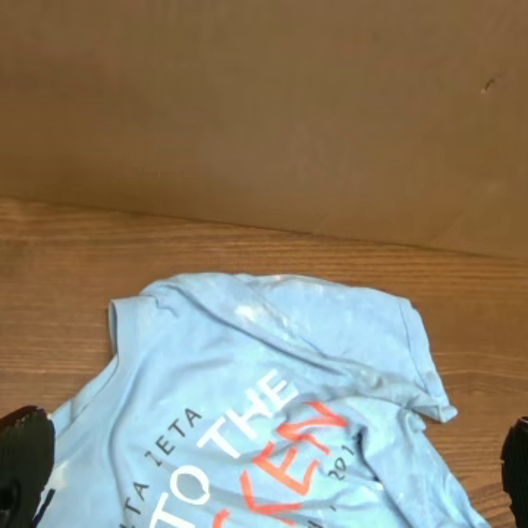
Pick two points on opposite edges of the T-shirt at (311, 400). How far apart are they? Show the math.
Actual size ≈ 34.6 cm
Opposite edges: (72, 400), (448, 400)
Size in the image = 448 - 72 = 376 px
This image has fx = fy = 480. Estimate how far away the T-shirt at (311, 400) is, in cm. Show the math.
Depth = focal length × actual size / size in the image = 480 × 34.6 / 376 = 44.2 cm
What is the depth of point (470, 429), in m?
0.479
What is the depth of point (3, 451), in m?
0.079
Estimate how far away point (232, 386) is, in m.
0.420
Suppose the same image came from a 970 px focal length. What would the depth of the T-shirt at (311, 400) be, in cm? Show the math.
Depth = focal length × actual size / size in the image = 970 × 34.6 / 376 = 89.3 cm
